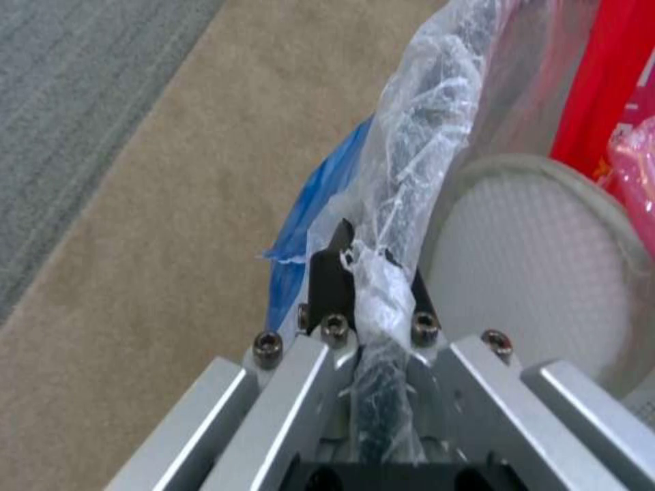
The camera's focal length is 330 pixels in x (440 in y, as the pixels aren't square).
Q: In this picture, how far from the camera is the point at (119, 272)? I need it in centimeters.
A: 41.4
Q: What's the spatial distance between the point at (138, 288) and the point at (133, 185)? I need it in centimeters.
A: 12.1
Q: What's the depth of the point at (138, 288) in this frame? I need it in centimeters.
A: 41.2
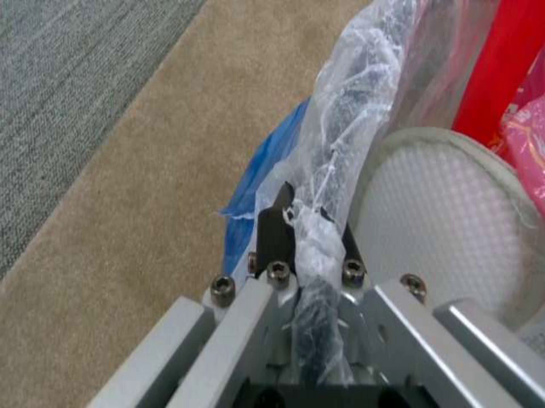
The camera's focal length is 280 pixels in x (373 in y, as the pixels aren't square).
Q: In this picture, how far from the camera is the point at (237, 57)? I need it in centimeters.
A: 51.9
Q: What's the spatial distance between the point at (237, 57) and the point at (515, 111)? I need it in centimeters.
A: 47.4
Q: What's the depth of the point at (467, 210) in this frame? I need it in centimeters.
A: 12.9
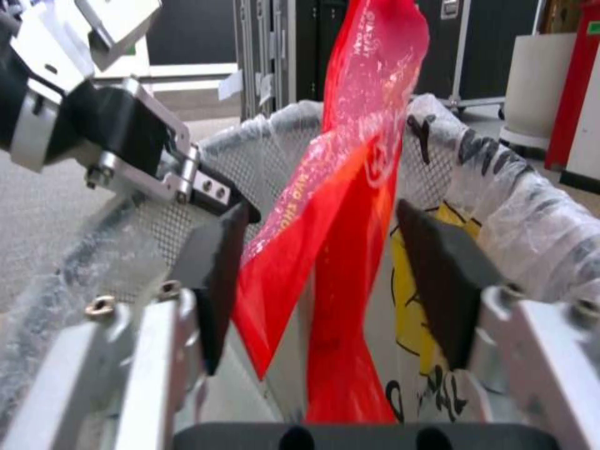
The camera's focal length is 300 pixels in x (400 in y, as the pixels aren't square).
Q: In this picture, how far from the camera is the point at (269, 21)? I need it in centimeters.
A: 164.5
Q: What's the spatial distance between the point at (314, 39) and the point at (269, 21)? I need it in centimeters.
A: 29.2
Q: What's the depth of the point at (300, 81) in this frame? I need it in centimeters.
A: 157.4
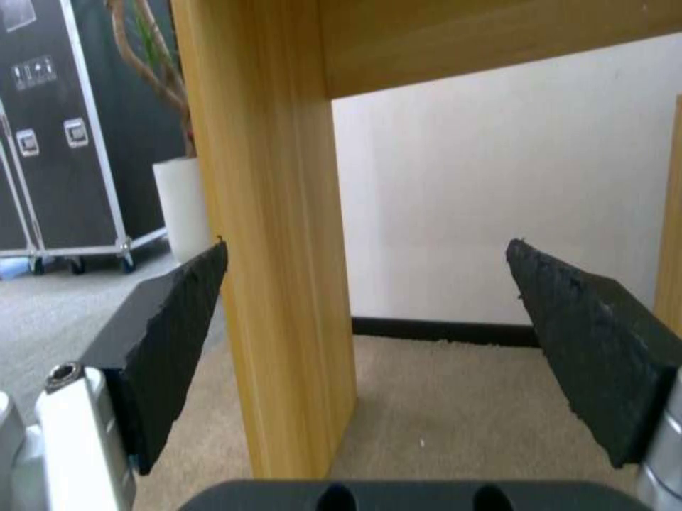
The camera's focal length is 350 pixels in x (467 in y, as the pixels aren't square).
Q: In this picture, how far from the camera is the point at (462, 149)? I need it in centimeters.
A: 89.8
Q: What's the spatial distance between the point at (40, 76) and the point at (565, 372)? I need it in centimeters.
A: 266.5
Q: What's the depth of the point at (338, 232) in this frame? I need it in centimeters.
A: 75.4
